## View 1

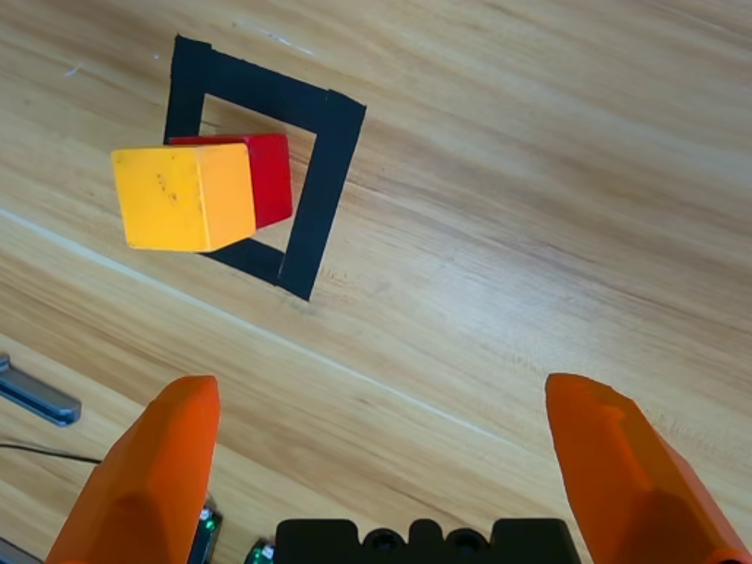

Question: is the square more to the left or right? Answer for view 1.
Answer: left

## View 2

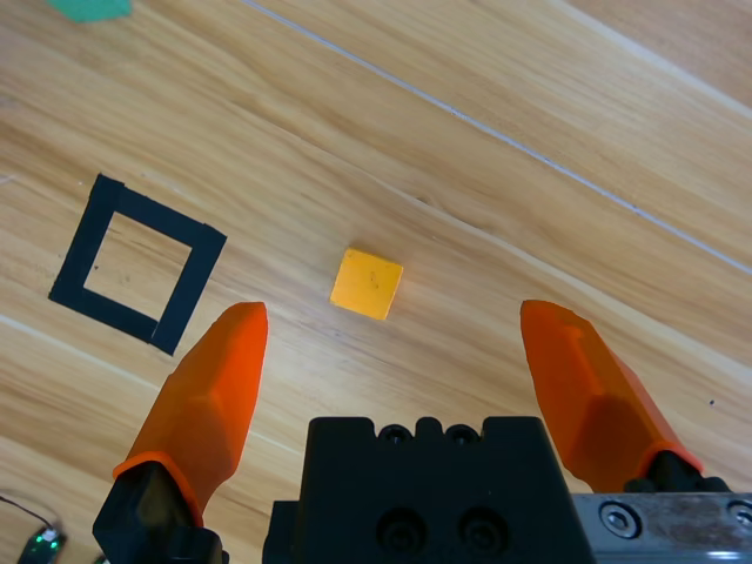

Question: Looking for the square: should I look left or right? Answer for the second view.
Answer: left

